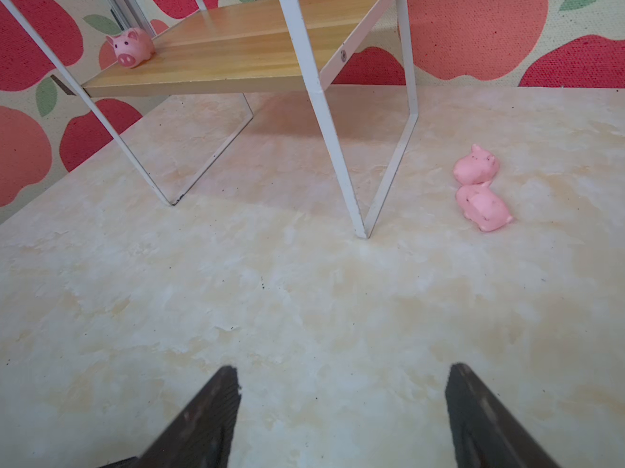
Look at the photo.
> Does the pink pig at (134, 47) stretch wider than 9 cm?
No
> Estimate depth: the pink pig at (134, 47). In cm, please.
32 cm.
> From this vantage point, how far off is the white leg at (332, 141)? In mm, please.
I'd say 235 mm.
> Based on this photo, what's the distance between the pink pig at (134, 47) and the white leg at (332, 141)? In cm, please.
About 24 cm apart.
